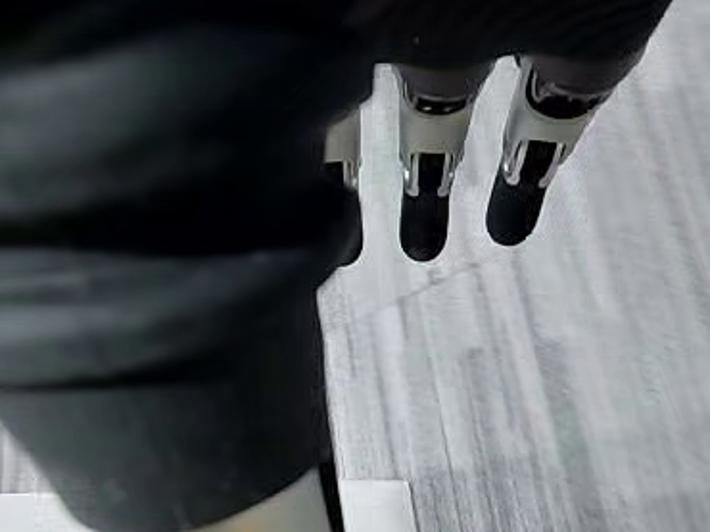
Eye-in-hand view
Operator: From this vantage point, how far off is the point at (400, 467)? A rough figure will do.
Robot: The point at (400, 467) sits about 703 millimetres away.
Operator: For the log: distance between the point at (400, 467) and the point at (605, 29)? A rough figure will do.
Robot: 688 millimetres
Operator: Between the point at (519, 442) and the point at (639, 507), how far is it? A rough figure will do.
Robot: Best guess: 136 millimetres.
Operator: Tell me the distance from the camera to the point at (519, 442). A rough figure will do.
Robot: 596 millimetres, roughly.
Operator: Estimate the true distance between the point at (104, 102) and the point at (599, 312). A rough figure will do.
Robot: I get 584 millimetres.
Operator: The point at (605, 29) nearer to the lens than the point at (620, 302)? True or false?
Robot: True.
